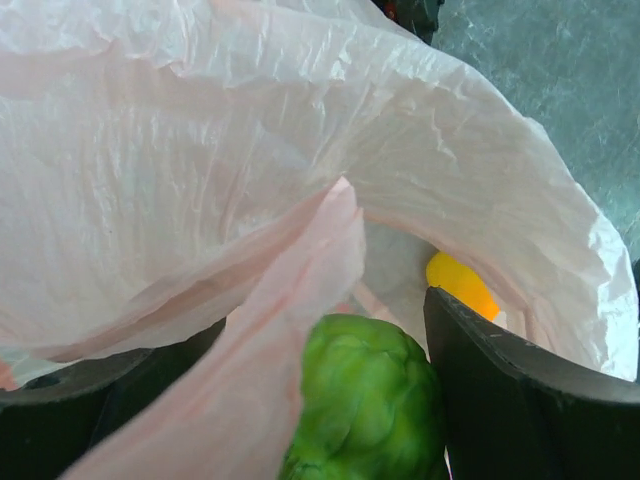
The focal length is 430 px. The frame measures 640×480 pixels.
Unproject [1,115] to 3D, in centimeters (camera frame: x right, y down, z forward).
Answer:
(-16.3, -6.4, 22.5)

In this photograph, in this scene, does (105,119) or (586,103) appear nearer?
(105,119)

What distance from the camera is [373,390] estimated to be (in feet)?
0.297

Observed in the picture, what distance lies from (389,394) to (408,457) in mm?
13

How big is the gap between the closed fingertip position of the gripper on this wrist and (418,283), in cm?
14.4

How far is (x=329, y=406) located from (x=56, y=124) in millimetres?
219

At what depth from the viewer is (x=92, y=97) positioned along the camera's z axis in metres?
0.228

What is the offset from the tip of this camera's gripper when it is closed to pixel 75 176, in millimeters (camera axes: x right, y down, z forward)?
(-130, -52, 81)

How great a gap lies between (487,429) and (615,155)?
0.869 ft

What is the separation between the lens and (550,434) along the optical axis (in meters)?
0.061

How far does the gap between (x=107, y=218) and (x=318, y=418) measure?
0.188 m

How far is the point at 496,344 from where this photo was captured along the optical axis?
9.1 centimetres

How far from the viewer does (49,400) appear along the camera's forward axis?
0.182ft

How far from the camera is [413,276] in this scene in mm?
278

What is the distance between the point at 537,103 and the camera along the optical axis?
0.266 m

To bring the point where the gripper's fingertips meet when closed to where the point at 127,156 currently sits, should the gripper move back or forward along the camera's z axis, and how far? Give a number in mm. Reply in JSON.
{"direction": "forward", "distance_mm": 81}

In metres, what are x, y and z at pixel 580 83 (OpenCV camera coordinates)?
(0.164, -0.098, 0.266)

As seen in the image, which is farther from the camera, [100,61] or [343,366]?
[100,61]

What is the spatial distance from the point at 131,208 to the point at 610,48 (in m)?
0.302

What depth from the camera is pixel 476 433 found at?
91 mm

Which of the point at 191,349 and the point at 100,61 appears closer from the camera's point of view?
the point at 191,349

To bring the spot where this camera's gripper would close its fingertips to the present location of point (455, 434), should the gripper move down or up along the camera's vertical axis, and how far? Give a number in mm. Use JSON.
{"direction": "down", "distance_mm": 29}

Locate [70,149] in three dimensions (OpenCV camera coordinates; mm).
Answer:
(-130, -47, 229)

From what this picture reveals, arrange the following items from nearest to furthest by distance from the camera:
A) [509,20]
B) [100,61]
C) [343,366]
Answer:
[343,366] < [100,61] < [509,20]

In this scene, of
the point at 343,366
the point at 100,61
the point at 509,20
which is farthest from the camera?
the point at 509,20

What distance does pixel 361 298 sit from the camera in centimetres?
27.7

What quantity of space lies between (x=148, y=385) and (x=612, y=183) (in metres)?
0.305
